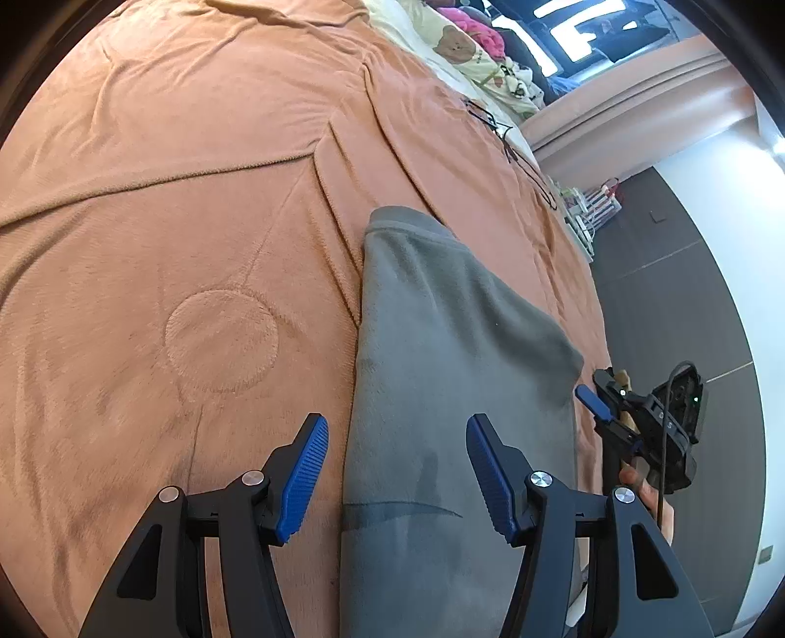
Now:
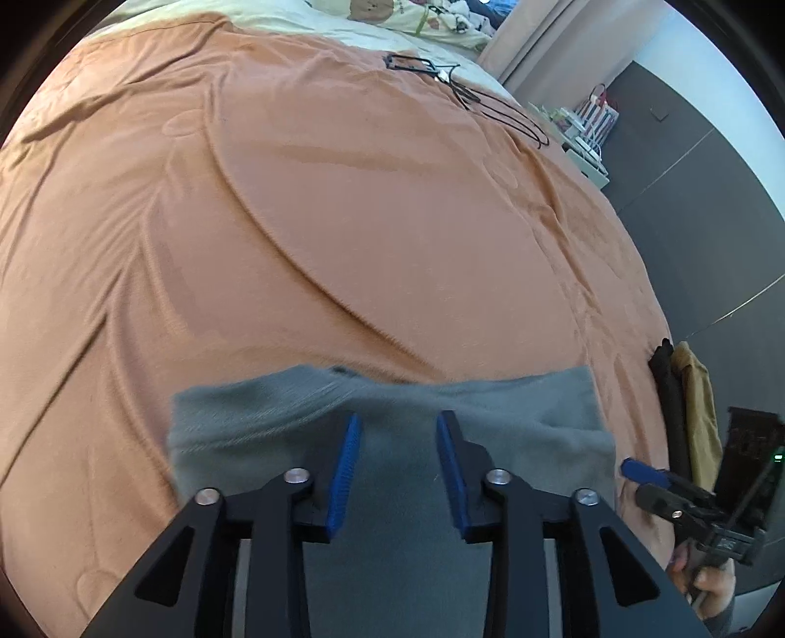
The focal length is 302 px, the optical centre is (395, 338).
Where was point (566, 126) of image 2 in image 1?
[572, 204]
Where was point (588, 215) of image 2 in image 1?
[571, 265]
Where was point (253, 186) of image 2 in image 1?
[401, 147]
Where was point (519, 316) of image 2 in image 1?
[521, 291]
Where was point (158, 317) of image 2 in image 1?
[349, 177]
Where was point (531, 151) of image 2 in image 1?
[545, 207]
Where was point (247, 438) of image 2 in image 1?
[430, 245]
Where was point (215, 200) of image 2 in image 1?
[378, 141]
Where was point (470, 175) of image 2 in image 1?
[506, 205]
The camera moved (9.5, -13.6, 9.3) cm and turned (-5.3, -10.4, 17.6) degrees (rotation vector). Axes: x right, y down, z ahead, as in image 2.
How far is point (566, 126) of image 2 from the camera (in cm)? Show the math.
Same point in image 1: (572, 204)
Lens distortion: too large to triangulate
Estimated depth ~ 90.1 cm
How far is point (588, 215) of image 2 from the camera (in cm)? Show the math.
Same point in image 1: (571, 265)
Lens distortion: too large to triangulate
Estimated depth ~ 38.8 cm
